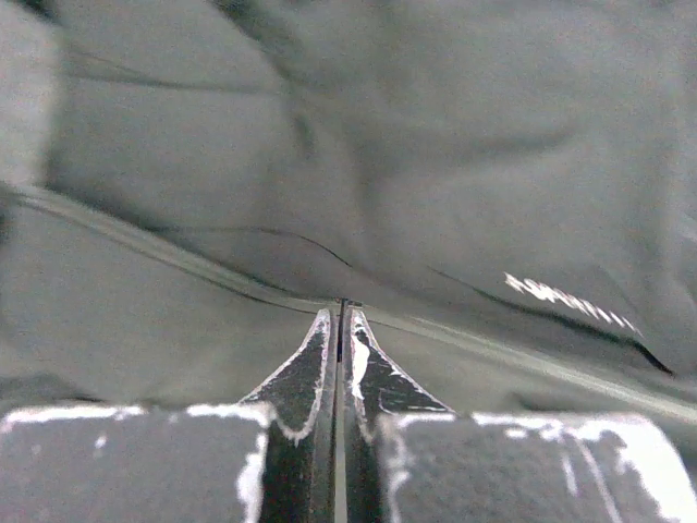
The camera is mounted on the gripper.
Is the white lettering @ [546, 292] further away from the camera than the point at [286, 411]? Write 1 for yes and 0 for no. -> 1
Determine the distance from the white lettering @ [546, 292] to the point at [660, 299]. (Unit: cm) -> 9.7
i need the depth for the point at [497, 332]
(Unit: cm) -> 27.8
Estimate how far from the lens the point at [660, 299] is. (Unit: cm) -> 32.1
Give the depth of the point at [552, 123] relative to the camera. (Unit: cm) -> 25.3
